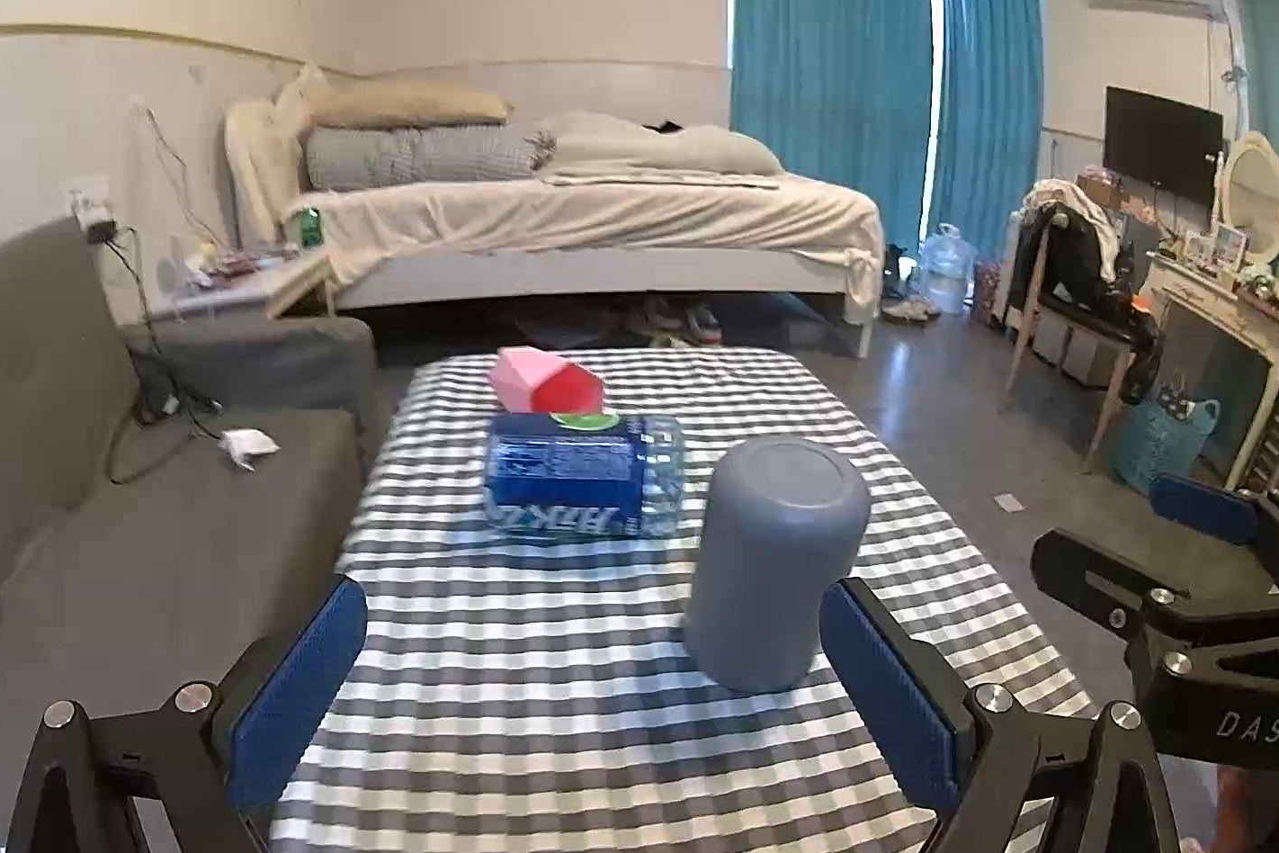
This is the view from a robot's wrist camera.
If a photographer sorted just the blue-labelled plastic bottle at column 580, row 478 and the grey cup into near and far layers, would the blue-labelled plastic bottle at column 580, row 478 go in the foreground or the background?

The background

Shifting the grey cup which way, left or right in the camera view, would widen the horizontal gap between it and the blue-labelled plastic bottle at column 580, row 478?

Right

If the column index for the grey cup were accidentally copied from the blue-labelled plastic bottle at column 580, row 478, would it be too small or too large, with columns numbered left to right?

Too small

